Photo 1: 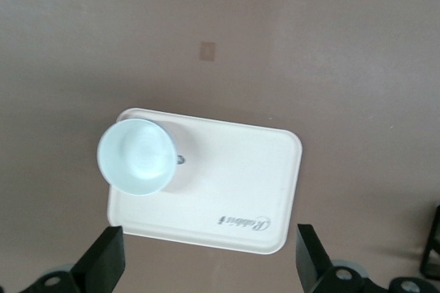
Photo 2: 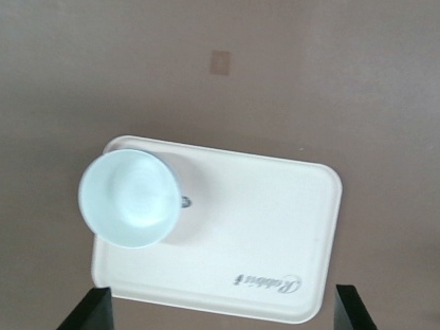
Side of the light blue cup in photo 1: left.
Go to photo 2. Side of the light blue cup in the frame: left.
